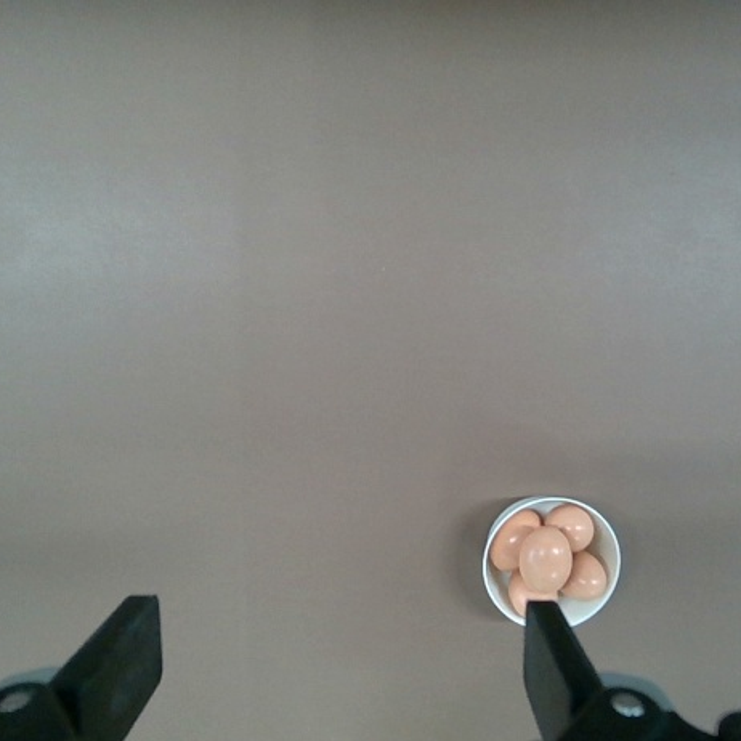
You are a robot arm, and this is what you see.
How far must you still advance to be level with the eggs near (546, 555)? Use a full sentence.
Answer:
Moving straight along its axis, the tool tip reaches the level of the eggs near (546, 555) after 33.5 cm.
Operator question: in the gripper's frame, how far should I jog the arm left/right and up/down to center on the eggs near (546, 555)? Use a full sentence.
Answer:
To line the gripper up with the eggs near (546, 555) in its own frame, it should move 14.4 cm right and 11.9 cm down.
